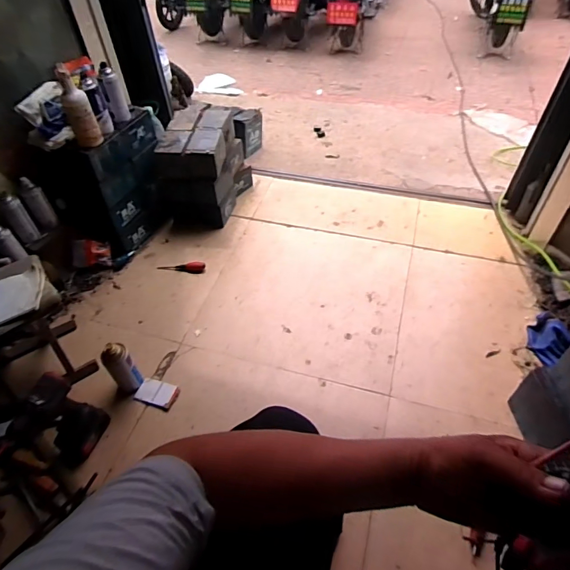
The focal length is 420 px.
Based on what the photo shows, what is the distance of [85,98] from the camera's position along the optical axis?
117.3 cm

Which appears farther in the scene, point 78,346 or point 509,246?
point 509,246

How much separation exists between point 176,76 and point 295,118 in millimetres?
677

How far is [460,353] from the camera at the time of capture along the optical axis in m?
1.189

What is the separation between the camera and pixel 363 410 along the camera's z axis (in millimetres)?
1082

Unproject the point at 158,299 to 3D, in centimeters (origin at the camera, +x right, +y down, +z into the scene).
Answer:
(-42.4, 4.7, 139.0)

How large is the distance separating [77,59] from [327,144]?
1190 millimetres

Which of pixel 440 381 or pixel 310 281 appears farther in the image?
pixel 310 281

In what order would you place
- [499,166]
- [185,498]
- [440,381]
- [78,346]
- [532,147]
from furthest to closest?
[499,166]
[532,147]
[78,346]
[440,381]
[185,498]

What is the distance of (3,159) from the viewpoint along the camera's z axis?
123.0 cm

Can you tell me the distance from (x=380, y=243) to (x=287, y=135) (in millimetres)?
984

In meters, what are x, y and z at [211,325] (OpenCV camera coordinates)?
(-0.229, 0.127, 1.300)

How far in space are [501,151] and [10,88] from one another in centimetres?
208.2

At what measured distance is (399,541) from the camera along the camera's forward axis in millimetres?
880

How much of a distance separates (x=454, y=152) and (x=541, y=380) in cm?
144.0

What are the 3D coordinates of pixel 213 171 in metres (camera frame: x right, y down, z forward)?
(-0.246, -0.390, 1.430)

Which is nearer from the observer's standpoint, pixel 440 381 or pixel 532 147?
pixel 440 381

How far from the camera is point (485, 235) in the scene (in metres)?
1.504

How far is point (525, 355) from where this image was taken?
1.170 metres

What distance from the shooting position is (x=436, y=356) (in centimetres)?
118.1

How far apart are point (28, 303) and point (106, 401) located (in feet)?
1.089

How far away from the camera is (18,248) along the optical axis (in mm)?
1233

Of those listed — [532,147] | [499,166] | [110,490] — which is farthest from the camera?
[499,166]
